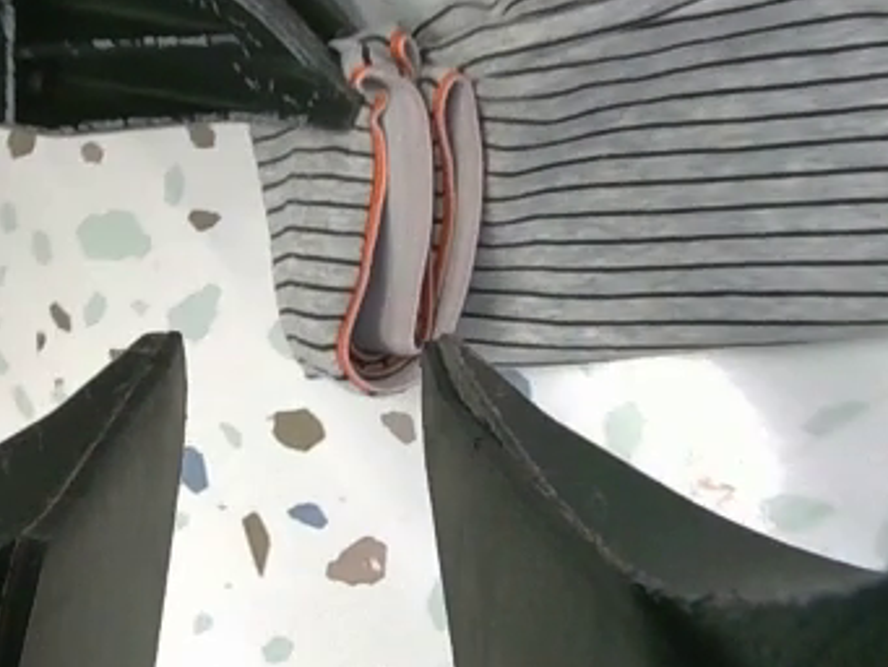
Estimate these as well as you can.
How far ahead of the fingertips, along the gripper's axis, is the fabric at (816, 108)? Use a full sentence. The approach depth from the fingertips to the fabric at (816, 108) is about 2.8 inches.
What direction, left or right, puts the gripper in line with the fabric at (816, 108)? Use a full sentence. The fabric at (816, 108) lies to the gripper's right.
